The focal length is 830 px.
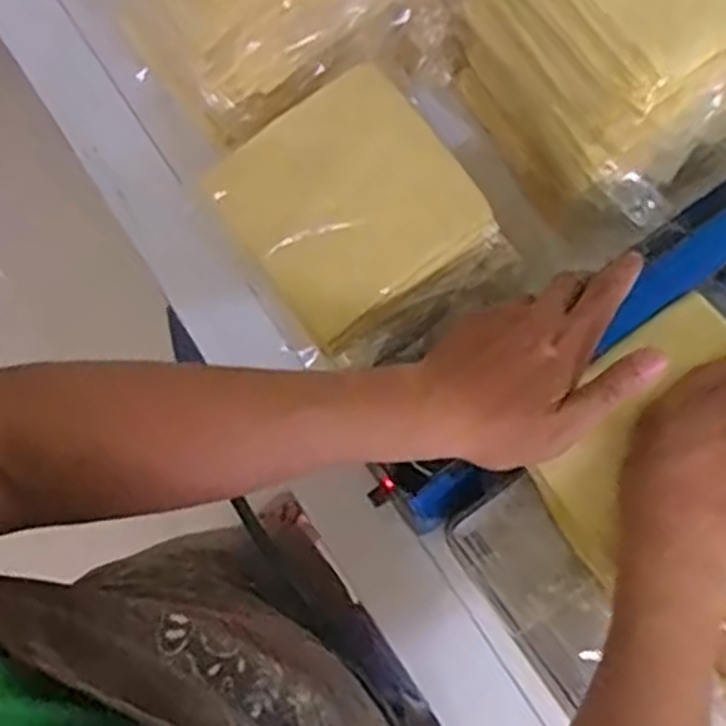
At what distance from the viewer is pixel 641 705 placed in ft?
1.234

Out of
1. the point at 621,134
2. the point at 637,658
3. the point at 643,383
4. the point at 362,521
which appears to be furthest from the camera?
the point at 362,521

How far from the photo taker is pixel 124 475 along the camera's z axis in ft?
1.342

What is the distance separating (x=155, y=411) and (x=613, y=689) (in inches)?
10.04

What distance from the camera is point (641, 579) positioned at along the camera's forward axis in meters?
0.399

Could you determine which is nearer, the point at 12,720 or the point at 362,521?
the point at 12,720

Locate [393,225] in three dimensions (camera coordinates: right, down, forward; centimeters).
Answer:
(2.1, -8.8, 53.6)

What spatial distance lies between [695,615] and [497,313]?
186mm

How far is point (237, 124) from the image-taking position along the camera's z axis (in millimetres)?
583

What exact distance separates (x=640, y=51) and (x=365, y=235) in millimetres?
193

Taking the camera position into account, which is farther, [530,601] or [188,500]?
[530,601]

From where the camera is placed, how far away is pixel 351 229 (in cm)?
53.3

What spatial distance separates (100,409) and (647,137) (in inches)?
13.46

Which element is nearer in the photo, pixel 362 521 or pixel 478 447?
pixel 478 447

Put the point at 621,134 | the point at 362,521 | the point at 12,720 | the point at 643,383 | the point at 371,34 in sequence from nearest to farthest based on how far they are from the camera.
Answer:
the point at 12,720 → the point at 643,383 → the point at 621,134 → the point at 371,34 → the point at 362,521

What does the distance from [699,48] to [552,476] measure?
0.240m

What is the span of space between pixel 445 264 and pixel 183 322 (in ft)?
0.739

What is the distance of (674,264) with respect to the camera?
19.11 inches

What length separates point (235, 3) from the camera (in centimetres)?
51.2

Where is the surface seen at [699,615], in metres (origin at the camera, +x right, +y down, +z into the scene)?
(0.161, 0.120, 0.387)

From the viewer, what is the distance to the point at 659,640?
385mm

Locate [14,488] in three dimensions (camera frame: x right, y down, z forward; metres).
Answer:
(-0.159, 0.058, 0.389)

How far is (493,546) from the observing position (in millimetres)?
493
